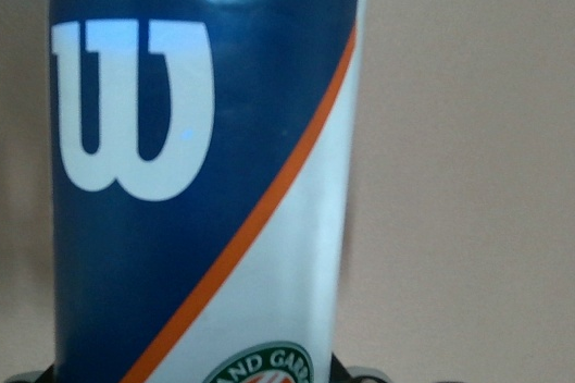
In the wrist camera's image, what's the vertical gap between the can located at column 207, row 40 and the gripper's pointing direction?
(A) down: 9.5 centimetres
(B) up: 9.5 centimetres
(B) up: 9.5 centimetres
